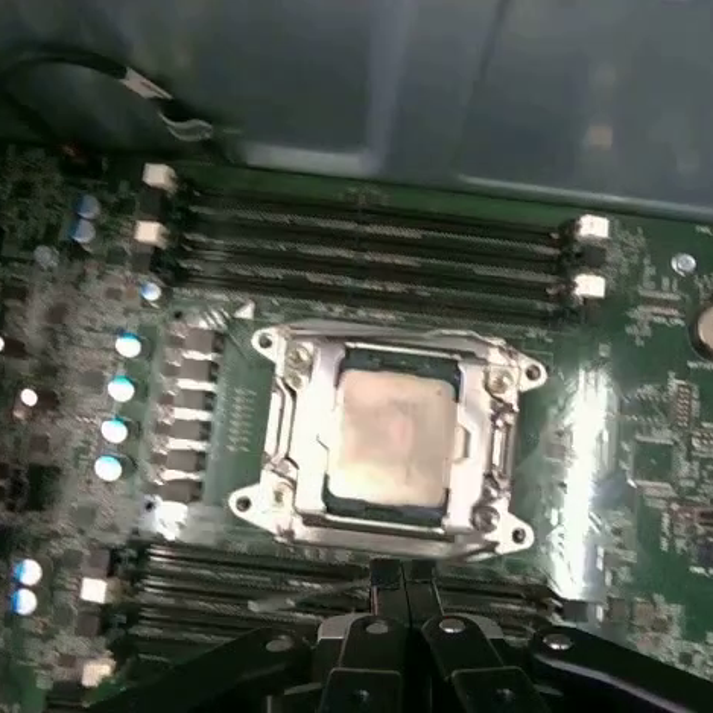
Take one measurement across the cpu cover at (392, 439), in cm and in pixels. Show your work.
Actual span ~ 8.3 cm
Opposite edges: (266, 429), (513, 450)
Span in the image = sqrt((513 - 266)**2 + (450 - 429)**2) = 248 px
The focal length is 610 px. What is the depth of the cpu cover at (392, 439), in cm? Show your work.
Depth = focal length * actual span / span in the image = 610 * 8.3 / 248 = 20.4 cm
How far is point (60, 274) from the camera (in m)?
0.212
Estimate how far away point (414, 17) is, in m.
0.135
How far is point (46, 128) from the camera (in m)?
0.191
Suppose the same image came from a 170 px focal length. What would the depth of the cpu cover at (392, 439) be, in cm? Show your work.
Depth = focal length * actual span / span in the image = 170 * 8.3 / 248 = 5.7 cm
